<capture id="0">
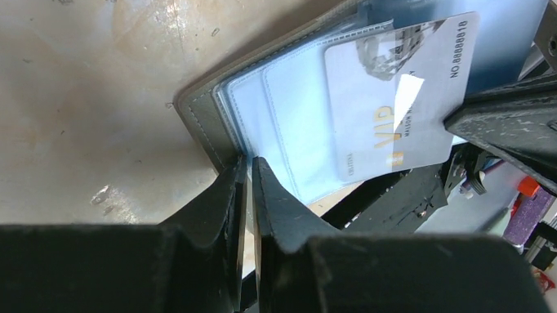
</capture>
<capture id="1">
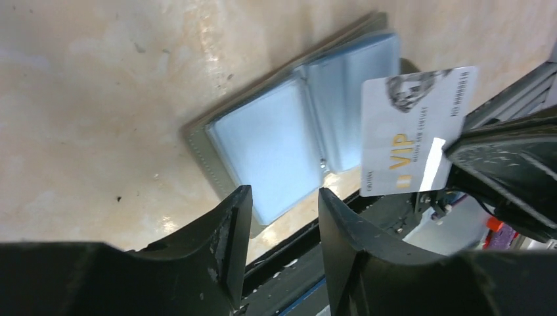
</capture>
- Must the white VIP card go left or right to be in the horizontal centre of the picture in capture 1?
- left
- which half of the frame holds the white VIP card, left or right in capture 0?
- right
